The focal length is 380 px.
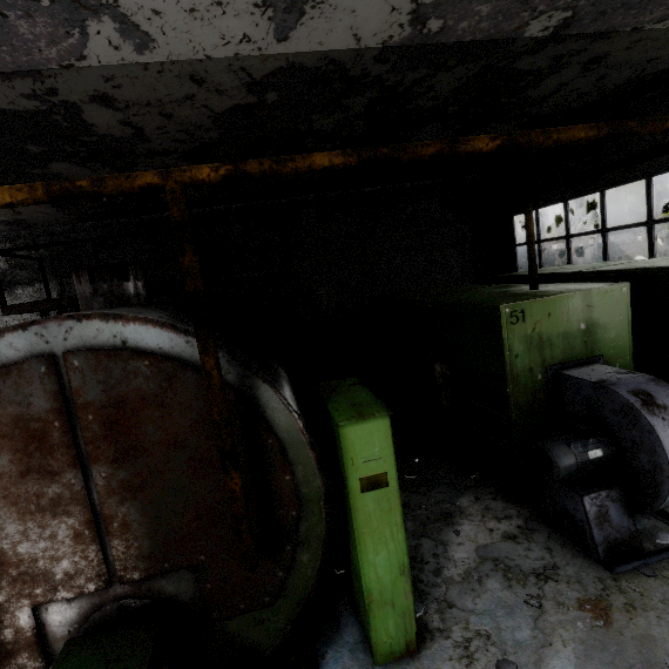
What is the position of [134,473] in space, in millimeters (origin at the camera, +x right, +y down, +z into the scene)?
(-1592, 1104, 2917)

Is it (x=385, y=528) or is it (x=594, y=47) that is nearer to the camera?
(x=385, y=528)

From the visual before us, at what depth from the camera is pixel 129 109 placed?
19.7ft

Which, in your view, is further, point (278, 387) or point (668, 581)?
point (668, 581)

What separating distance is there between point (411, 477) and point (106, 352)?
18.3ft

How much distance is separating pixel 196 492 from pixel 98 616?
4.22ft

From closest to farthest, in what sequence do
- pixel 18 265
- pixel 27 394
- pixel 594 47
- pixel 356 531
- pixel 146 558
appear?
1. pixel 27 394
2. pixel 146 558
3. pixel 356 531
4. pixel 594 47
5. pixel 18 265

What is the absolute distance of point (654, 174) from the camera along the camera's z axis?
965 cm

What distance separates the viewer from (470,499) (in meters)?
5.96

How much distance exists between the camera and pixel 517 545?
194 inches

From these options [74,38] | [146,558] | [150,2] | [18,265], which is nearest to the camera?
[146,558]

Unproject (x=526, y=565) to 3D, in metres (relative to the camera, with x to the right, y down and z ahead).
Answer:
(2.27, 2.75, 4.60)

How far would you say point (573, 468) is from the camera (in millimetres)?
4541

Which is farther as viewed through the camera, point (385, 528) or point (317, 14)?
point (317, 14)

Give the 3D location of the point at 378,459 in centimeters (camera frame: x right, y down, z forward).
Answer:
(38, 112, 339)

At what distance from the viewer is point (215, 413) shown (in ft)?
8.57

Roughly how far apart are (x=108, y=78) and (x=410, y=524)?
7.66 meters

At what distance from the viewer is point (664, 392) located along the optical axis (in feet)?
14.7

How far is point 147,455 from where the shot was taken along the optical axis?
2.92m

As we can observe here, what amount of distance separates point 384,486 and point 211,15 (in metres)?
5.50

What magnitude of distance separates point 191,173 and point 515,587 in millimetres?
5236

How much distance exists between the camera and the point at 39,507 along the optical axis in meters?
2.80

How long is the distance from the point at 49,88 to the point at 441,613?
831cm
